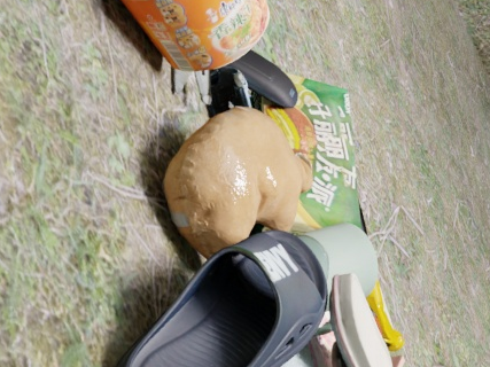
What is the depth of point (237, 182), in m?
1.014
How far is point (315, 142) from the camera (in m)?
1.188
